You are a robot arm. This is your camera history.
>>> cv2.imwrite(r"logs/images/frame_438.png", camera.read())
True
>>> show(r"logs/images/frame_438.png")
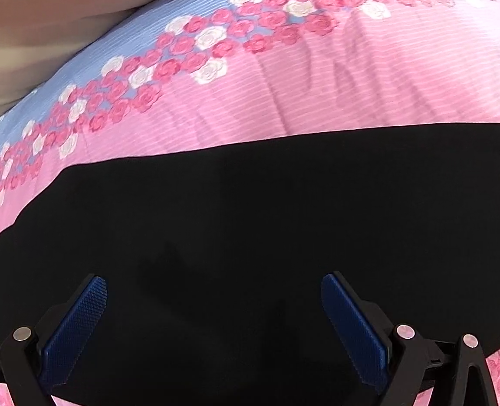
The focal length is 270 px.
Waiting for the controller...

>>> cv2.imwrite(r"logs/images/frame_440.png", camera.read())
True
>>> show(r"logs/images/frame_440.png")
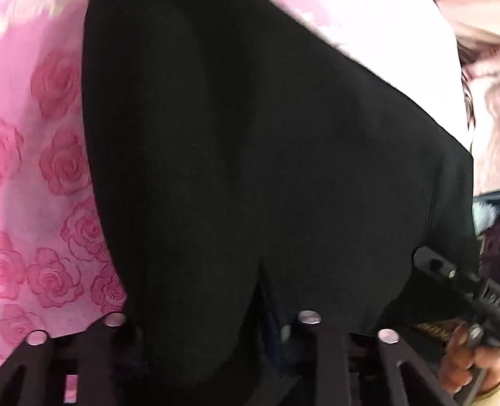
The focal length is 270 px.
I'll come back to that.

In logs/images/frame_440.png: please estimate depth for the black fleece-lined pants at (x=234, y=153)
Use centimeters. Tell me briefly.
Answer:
13.0cm from the camera.
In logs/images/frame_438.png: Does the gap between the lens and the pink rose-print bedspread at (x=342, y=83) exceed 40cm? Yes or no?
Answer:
No.
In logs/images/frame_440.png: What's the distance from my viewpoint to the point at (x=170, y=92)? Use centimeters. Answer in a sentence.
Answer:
Its depth is about 11.0cm.
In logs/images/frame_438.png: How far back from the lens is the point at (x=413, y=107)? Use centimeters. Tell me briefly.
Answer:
Estimated at 18.3cm.
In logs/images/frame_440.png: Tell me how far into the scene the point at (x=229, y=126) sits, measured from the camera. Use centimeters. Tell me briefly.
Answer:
Roughly 12.9cm from the viewpoint.
